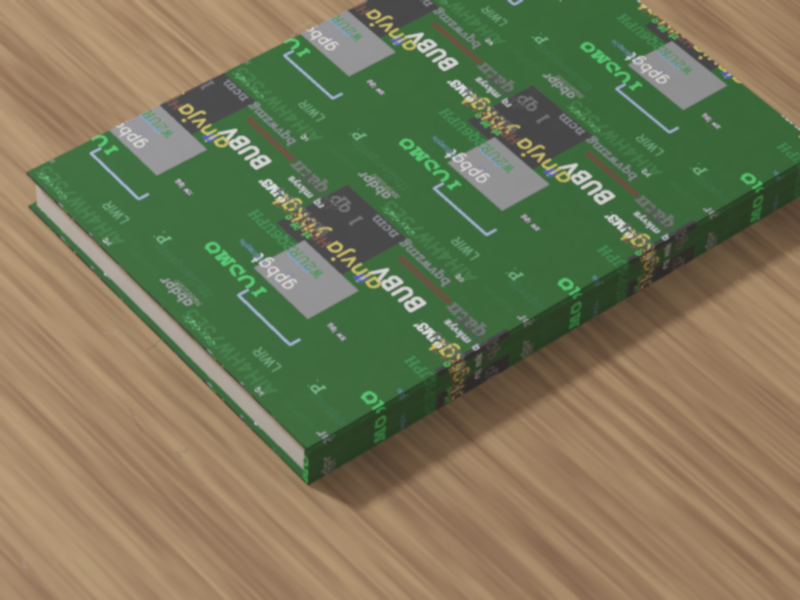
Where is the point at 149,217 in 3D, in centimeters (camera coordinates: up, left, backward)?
(2.3, 7.0, -87.6)

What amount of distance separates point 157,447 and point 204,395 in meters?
0.022

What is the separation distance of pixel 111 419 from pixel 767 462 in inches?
6.93

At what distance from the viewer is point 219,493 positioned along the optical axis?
0.827m

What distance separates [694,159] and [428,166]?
7.7 cm

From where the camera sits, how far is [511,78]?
921 mm

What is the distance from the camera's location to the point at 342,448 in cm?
83.0

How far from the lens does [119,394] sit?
2.787 feet

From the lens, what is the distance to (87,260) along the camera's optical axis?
0.882 m

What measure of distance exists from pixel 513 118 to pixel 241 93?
7.9 cm

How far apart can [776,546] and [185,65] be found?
242 mm

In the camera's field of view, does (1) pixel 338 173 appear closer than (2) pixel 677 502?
No

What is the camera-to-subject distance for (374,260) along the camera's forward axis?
868 millimetres

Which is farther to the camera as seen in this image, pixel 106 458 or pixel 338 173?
pixel 338 173

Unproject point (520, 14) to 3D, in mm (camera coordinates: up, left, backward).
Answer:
(85, -36, -941)

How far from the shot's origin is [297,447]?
82.9 cm

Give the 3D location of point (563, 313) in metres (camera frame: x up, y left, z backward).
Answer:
(-0.004, -0.045, -0.864)

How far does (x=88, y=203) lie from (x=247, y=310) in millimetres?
60

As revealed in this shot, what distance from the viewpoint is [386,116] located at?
0.908m

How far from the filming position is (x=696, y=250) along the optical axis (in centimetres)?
89.2
